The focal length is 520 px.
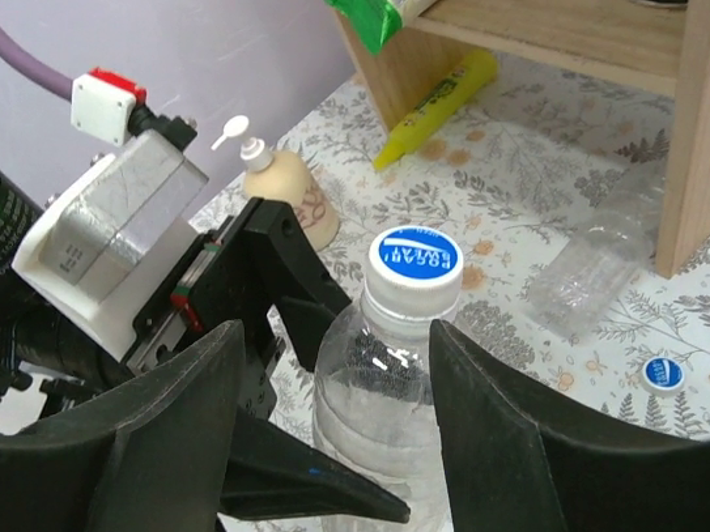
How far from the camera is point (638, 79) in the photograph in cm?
32.9

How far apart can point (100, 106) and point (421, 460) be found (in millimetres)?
166

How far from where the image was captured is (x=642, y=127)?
22.15 inches

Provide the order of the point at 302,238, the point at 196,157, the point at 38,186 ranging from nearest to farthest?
the point at 302,238 → the point at 38,186 → the point at 196,157

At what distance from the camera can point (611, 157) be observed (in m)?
0.556

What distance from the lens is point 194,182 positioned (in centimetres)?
15.4

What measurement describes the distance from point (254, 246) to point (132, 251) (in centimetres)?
7.8

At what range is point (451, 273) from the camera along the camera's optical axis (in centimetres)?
15.3

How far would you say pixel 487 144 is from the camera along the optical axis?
0.634 metres

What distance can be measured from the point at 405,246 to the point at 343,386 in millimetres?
58

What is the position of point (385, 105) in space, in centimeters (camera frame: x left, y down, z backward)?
(-3.9, -20.8, -66.7)

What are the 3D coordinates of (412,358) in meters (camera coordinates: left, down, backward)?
(-0.019, 0.030, -0.169)

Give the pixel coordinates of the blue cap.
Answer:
(416,263)

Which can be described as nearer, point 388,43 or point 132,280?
point 132,280

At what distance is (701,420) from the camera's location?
1.296ft

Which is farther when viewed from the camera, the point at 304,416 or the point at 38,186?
the point at 38,186

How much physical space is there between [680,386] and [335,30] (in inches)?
26.89

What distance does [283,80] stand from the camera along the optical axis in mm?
800
